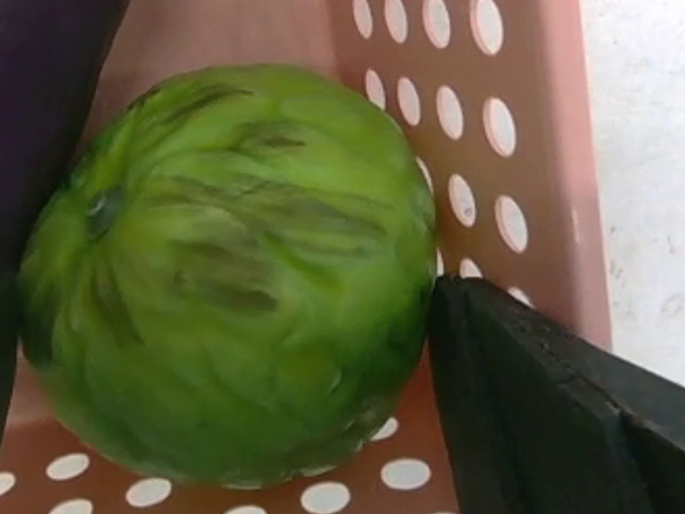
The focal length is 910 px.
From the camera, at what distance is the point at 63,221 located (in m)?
0.14

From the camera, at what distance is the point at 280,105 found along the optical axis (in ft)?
0.45

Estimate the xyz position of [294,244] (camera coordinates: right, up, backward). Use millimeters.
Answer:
(-7, 2, -127)

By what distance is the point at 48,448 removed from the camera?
18.3cm

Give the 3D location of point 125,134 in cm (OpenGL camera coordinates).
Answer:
(-3.5, 2.0, -14.2)

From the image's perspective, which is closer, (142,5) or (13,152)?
(13,152)

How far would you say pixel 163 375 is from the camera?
0.13 meters

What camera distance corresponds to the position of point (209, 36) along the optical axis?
0.18 metres

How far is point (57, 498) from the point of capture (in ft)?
0.56

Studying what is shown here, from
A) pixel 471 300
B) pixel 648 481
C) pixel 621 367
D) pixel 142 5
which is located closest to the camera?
pixel 648 481

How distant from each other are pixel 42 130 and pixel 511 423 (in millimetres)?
85

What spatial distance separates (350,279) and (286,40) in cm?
7.6

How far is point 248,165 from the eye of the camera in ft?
0.43

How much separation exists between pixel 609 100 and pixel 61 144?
12.9 cm

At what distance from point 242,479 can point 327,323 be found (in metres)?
0.03

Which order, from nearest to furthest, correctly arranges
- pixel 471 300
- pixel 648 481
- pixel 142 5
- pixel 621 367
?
pixel 648 481 < pixel 621 367 < pixel 471 300 < pixel 142 5

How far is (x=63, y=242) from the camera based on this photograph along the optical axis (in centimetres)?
13.7

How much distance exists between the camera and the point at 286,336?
126 mm

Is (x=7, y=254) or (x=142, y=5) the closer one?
(x=7, y=254)

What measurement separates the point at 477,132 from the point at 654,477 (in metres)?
0.07

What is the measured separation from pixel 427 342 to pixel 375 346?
18 millimetres

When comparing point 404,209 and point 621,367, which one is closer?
point 621,367

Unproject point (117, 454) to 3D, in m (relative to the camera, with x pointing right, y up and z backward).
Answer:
(-0.034, -0.030, -0.138)
